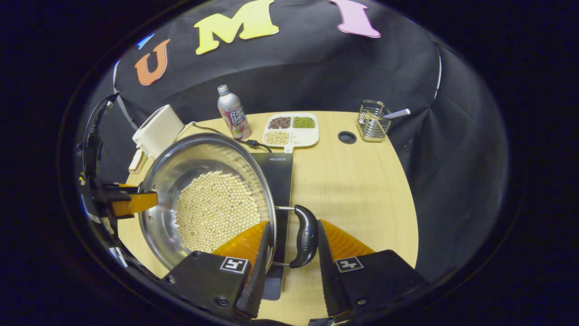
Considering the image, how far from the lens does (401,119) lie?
543mm

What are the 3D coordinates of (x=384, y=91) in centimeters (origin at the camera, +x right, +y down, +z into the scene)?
(40.2, -36.5, 44.6)

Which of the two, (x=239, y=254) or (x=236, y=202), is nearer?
(x=239, y=254)

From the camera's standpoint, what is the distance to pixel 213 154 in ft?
0.687

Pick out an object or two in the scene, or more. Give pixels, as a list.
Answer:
- wire rack [373, 121]

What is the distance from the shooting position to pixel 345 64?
382mm

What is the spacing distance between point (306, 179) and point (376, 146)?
233 millimetres

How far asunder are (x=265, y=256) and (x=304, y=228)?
5.0 cm

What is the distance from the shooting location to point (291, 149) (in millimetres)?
363

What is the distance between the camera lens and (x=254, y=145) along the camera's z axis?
39.2 cm

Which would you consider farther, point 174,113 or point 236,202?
point 174,113

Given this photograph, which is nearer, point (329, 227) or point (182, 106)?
point (329, 227)

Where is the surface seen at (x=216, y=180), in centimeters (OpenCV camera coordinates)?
(-12.5, 2.7, 22.5)

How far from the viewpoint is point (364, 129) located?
347mm

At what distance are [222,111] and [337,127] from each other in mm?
341

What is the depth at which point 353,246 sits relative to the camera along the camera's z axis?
0.281 feet

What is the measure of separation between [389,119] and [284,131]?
0.294 meters

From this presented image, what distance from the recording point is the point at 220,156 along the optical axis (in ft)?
0.695
